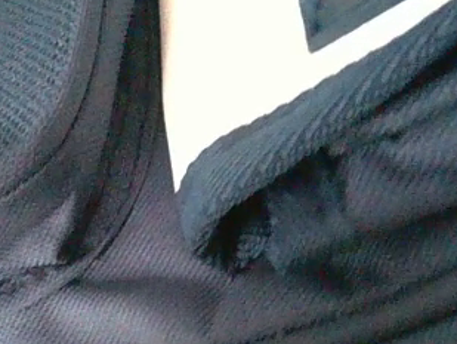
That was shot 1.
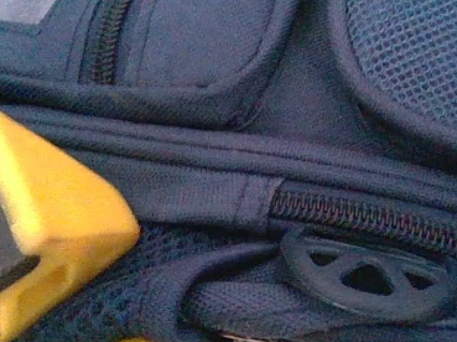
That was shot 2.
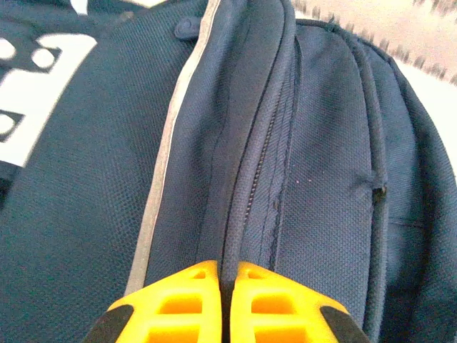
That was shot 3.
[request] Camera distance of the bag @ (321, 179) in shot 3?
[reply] 12.5 centimeters
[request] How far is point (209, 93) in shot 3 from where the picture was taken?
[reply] 13.8 centimeters
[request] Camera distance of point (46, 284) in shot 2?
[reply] 8.1 centimeters
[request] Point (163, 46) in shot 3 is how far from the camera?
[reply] 16.7 centimeters
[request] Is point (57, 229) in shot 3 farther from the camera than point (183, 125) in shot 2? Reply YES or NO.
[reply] YES
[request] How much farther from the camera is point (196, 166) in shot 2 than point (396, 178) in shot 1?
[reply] 2.7 centimeters
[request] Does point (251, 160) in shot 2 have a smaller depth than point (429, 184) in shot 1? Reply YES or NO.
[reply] NO
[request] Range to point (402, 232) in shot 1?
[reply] 7.9 centimeters
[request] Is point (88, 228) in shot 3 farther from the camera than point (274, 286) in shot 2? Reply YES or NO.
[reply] YES
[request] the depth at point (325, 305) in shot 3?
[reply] 6.4 centimeters
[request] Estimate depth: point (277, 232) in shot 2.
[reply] 9.3 centimeters
